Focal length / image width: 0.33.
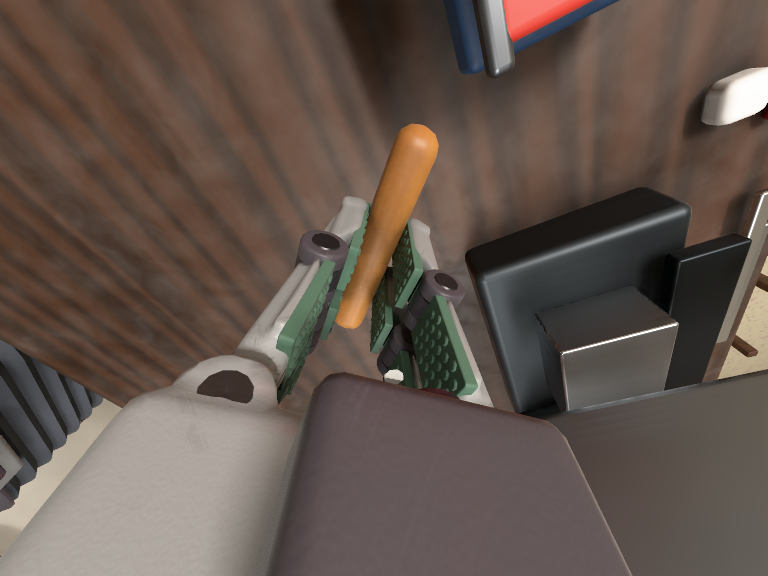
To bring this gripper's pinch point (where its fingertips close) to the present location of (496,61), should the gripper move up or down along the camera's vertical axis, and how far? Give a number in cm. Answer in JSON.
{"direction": "up", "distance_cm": 9.3}

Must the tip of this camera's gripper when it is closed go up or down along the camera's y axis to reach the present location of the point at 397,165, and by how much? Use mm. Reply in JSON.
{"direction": "up", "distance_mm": 39}

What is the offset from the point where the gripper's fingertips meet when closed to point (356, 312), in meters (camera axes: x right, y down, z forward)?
(-0.008, 0.022, 0.017)

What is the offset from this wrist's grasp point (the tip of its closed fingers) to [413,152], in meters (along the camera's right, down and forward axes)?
(0.018, -0.042, -0.030)

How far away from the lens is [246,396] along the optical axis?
1.80 inches

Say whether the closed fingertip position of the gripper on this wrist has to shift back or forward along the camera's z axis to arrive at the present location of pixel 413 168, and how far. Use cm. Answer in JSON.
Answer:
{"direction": "back", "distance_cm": 2.7}

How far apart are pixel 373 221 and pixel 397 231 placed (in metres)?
0.01

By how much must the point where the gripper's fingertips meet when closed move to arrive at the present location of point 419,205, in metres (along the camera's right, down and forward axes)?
(0.043, -0.075, 0.148)

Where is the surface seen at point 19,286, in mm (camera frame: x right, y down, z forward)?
(-445, -2, 344)

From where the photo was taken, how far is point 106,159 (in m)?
0.26

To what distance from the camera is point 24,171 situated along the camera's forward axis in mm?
265

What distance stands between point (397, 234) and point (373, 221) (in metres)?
0.01

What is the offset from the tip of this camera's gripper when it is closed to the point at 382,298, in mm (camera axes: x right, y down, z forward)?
(6, 14, 0)

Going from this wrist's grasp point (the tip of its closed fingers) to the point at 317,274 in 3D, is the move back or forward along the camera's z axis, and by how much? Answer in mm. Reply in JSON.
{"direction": "back", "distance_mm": 57}

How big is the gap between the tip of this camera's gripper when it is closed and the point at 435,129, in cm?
17.6

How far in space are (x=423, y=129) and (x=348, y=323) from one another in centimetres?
10.0

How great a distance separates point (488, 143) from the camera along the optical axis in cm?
25.1

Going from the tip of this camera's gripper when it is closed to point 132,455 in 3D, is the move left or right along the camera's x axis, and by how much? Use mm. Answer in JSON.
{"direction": "left", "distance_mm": 24}

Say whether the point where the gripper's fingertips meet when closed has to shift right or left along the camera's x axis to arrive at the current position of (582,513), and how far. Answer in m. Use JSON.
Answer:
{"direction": "right", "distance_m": 0.026}

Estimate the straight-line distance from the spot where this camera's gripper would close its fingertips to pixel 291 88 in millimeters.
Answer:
191
